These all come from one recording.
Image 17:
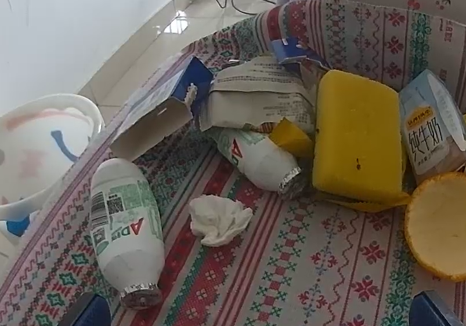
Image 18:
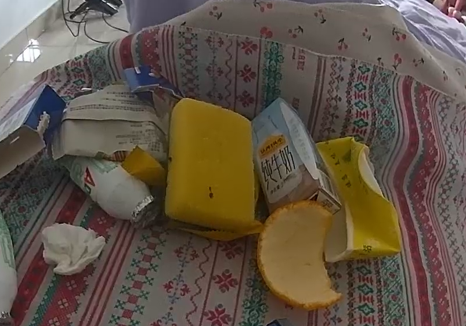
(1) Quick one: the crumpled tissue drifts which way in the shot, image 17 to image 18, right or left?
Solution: Left
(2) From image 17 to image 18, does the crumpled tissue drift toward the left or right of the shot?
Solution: Left
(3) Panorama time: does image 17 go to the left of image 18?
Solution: Yes
